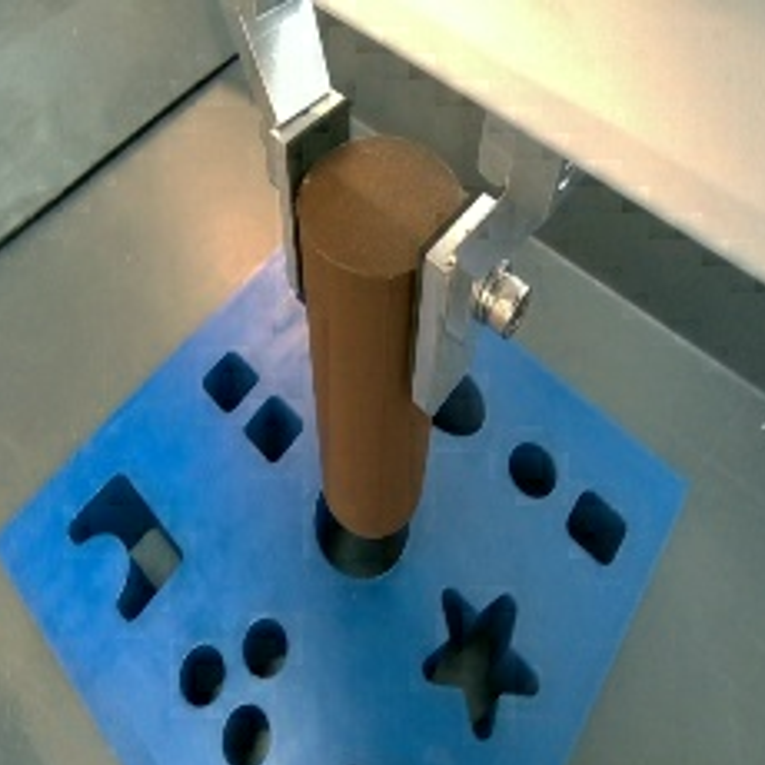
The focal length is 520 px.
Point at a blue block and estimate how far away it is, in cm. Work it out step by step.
Location: (184, 523)
Endpoints: (65, 469), (589, 707)
Size in pixels = sqrt((589 - 65)^2 + (707 - 469)^2) = 576 px
Real size ≈ 24.4 cm
Depth = focal length * real size / size in pixels = 520 * 24.4 / 576 = 22.0 cm
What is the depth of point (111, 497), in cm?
25.2
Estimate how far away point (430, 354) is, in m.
0.121
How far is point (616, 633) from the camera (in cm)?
21.4
